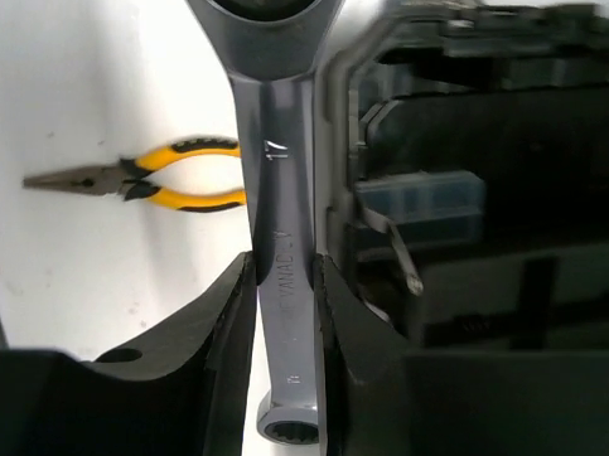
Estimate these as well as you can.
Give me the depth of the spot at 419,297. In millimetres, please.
Its depth is about 276 mm.
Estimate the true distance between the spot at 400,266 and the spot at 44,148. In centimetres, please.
Looks like 26.7 cm.
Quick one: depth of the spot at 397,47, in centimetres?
The camera is 27.9 cm from the spot at 397,47.
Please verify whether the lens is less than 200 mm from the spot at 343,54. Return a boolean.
False
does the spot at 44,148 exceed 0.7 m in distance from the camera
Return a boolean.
False
